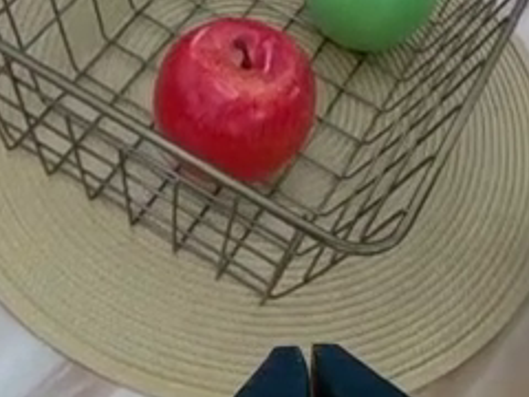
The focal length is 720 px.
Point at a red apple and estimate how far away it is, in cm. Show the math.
Location: (236, 89)
Opposite edges: (167, 52), (306, 133)
Size in the image = sqrt((306 - 167)^2 + (133 - 52)^2) = 161 px
Physical size: about 7.6 cm
Distance from the camera = focal length * physical size / size in the image = 720 * 7.6 / 161 = 34.0 cm
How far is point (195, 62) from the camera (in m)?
0.328
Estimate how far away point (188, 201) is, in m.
0.382
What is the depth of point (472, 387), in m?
0.362
